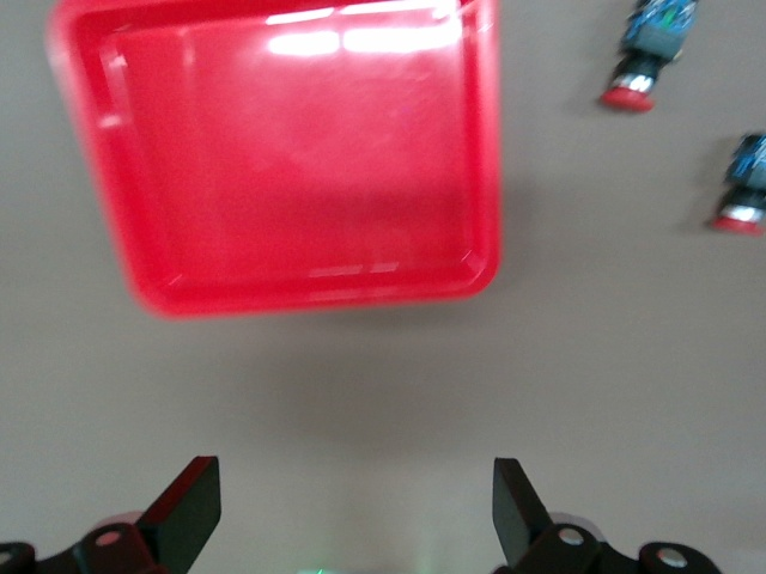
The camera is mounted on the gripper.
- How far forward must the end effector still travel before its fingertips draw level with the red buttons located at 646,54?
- around 20 centimetres
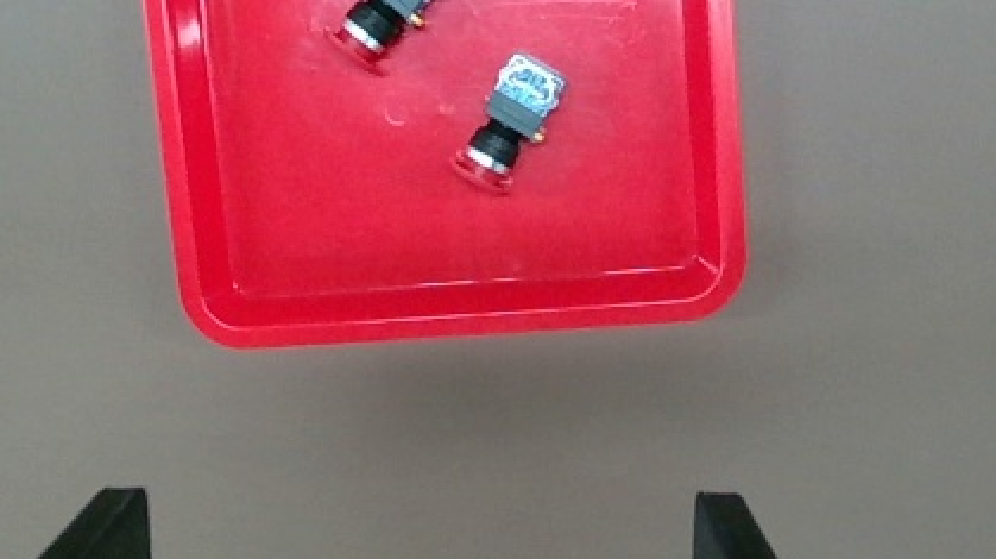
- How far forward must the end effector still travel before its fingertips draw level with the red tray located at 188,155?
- around 38 centimetres
